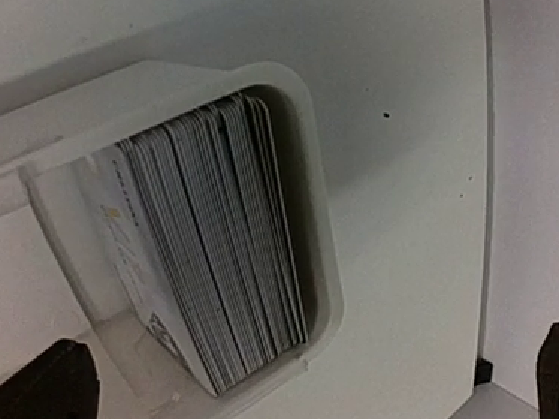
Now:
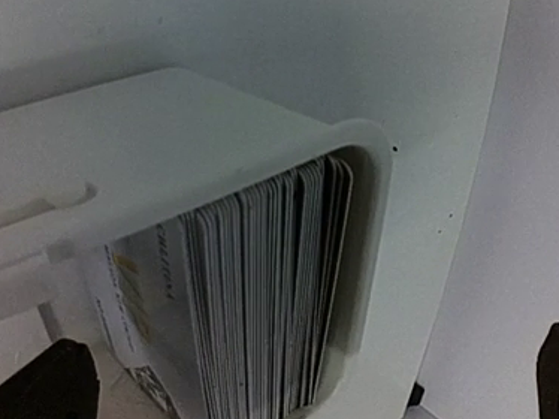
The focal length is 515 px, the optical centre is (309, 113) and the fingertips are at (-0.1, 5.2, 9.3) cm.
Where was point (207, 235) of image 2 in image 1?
[144, 162]
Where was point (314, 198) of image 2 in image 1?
[239, 132]
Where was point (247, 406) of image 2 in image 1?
[232, 336]
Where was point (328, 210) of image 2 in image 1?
[257, 143]
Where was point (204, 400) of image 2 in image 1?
[185, 325]
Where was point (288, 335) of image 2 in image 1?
[254, 261]
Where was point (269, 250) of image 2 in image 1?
[208, 177]
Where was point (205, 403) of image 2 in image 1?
[187, 329]
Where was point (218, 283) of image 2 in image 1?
[167, 206]
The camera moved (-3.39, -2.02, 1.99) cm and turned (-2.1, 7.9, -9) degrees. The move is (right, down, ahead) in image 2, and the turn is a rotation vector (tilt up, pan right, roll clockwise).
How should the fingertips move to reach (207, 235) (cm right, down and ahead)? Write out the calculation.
Same point in image 1: (144, 162)
Lens distortion: small
Corrected for the turn = (144, 162) rotated by (2.1, -7.9, 9) degrees = (58, 112)
Shift in x = 58 - 207 = -149 px
Pixels from centre = 58 - 309 = -251 px
Depth = (focal length * move right - pixels from centre * move ahead) / shift = (515 * (-3.39) - (-251) * 1.99) / (-149) = (-1745.85 - (-499.49)) / (-149) = -1246.36 / (-149) = 8.4 cm
Right of the camera = (x - centre x) * depth / focal length = (207 - 309) * 8.4 / 515 = -1.7 cm
Down from the camera = (y - centre y) * depth / focal length = (235 - 113) * 8.4 / 515 = 2.0 cm
Offset = (right, down, depth) - fingertips = (-1.7, 2.0, 8.4) - (-0.1, 5.2, 9.3) = (-1.6, -3.2, -0.9) cm
Between the fingers? no
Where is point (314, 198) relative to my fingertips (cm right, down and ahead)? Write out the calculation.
Same point in image 1: (239, 132)
Lens distortion: small
Corrected for the turn = (239, 132) rotated by (2.1, -7.9, 9) degrees = (164, 96)
Shift in x = 164 - 314 = -150 px
Pixels from centre = 164 - 309 = -145 px
Depth = (focal length * move right - pixels from centre * move ahead) / shift = (515 * (-3.39) - (-145) * 1.99) / (-150) = (-1745.85 - (-288.55)) / (-150) = -1457.3 / (-150) = 9.7 cm
Right of the camera = (x - centre x) * depth / focal length = (314 - 309) * 9.7 / 515 = 0.1 cm
Down from the camera = (y - centre y) * depth / focal length = (198 - 113) * 9.7 / 515 = 1.6 cm
Offset = (right, down, depth) - fingertips = (0.1, 1.6, 9.7) - (-0.1, 5.2, 9.3) = (0.2, -3.6, 0.4) cm
Between the fingers? no
